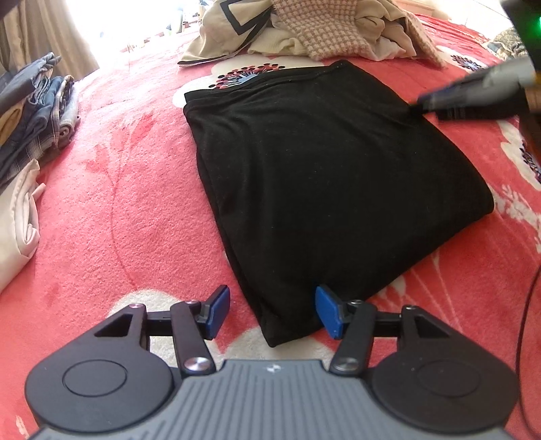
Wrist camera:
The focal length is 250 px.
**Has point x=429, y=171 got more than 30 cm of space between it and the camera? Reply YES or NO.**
NO

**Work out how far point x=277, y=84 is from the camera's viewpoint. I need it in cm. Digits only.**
26.6

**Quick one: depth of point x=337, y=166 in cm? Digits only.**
19.3

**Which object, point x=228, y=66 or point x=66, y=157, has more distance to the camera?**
point x=228, y=66

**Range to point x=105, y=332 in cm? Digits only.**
6.9

